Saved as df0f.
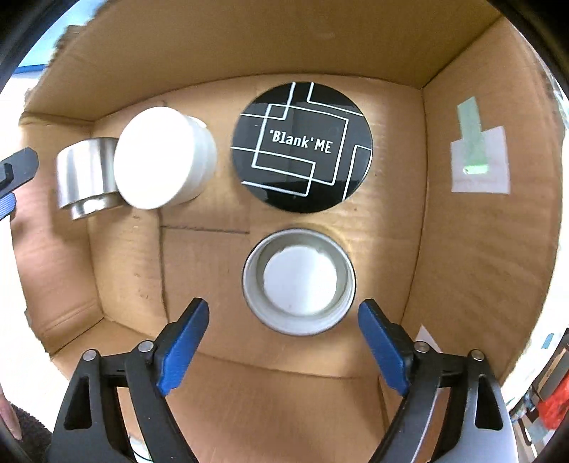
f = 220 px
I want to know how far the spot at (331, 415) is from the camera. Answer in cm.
12.9 cm.
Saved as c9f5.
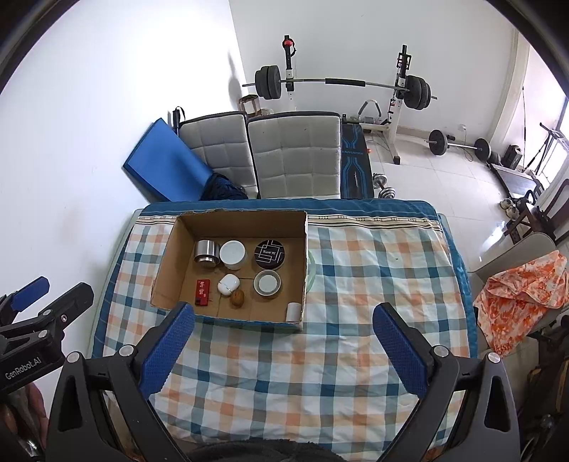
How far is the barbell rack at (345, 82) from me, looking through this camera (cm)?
139.1 cm.
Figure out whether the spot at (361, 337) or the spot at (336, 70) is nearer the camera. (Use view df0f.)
The spot at (336, 70).
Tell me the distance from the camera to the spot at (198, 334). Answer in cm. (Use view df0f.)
9.2 cm.
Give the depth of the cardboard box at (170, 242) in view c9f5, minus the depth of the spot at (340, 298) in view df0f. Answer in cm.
38.6 cm.
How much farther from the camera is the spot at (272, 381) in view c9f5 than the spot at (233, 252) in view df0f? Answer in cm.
25.5 cm.
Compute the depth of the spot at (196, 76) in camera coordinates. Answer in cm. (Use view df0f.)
10.1 cm.
